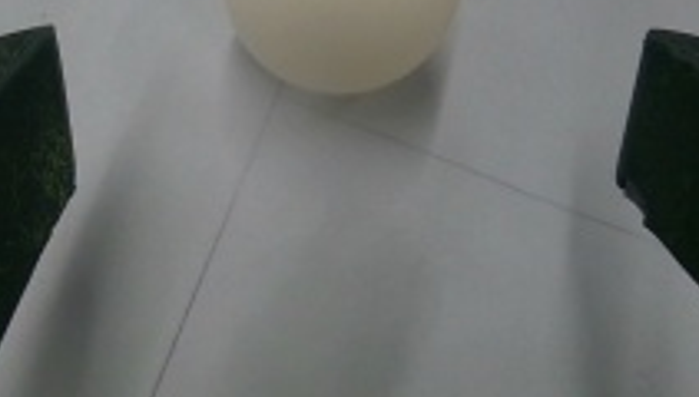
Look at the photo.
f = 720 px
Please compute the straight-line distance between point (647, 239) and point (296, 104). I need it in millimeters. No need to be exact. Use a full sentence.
distance from point (647, 239) to point (296, 104) is roughly 69 millimeters
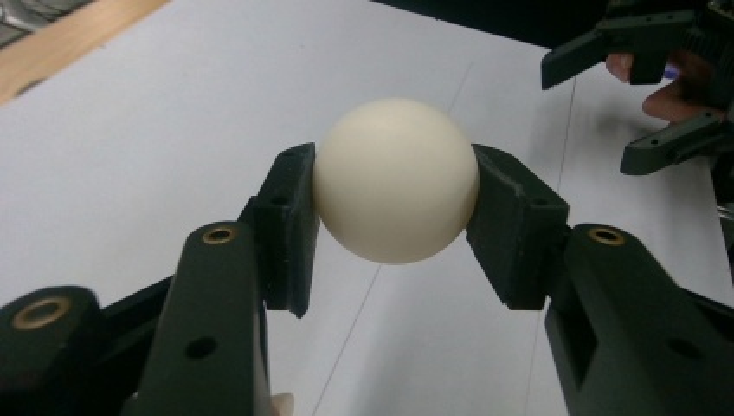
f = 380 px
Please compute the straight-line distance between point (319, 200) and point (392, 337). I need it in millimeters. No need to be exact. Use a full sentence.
distance from point (319, 200) to point (392, 337) is roughly 123 millimeters
